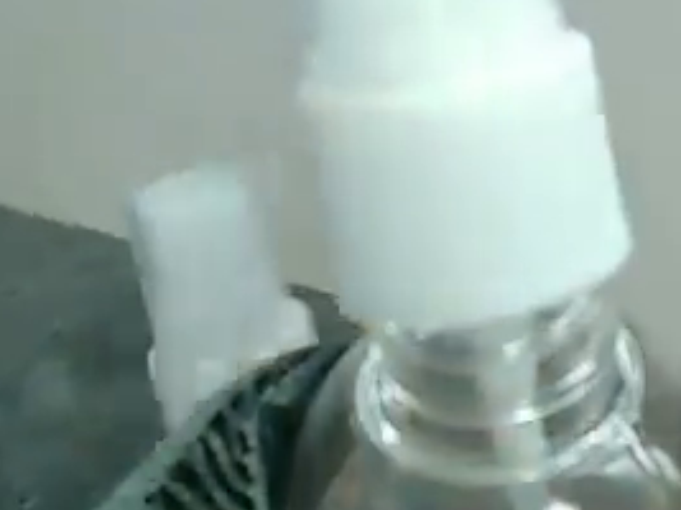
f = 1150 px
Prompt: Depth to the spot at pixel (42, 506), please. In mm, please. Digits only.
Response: 314

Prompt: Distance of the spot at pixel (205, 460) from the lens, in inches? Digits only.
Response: 4.1

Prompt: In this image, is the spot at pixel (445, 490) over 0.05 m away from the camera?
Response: yes

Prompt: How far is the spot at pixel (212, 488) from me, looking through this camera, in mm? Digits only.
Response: 101

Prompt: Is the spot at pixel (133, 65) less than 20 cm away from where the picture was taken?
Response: no

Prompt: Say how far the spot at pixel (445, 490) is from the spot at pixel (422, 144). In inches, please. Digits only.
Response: 1.2

